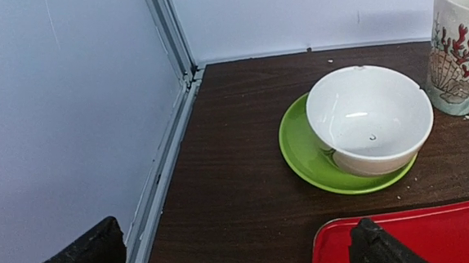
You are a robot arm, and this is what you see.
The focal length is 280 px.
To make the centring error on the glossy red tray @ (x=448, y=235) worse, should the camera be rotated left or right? left
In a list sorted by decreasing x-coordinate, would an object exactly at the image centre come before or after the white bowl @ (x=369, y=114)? after
